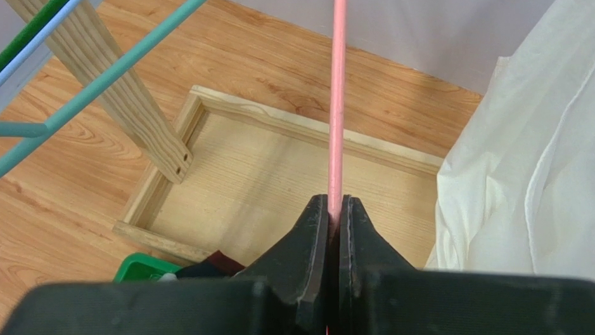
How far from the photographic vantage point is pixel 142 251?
1.904ft

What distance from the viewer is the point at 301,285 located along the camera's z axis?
74 millimetres

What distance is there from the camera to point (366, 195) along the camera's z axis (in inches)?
23.19

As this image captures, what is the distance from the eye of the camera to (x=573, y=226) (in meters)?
0.255

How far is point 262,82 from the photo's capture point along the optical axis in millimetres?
681

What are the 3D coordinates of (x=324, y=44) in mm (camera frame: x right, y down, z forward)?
(48, -214, 706)

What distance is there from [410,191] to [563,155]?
299 mm

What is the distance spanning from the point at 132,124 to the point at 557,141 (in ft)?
1.352

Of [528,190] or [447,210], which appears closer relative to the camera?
[528,190]

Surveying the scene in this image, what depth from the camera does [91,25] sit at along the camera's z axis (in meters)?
0.357

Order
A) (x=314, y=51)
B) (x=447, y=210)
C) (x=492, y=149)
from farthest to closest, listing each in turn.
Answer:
(x=314, y=51)
(x=447, y=210)
(x=492, y=149)

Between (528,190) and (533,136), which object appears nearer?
(528,190)

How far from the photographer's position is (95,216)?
605mm

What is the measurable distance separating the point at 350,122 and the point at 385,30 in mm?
155

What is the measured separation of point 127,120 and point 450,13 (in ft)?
1.425

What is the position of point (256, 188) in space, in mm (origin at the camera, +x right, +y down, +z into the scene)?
(-57, 31, 603)

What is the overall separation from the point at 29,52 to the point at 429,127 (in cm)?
53.2

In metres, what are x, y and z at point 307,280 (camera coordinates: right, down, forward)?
(0.002, 0.021, 0.077)

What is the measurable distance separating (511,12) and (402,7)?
0.149 meters

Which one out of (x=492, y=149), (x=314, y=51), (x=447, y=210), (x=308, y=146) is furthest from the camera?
(x=314, y=51)

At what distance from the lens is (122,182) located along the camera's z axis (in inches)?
24.54

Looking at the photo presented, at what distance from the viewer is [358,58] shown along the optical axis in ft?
2.265

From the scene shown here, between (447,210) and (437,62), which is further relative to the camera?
(437,62)
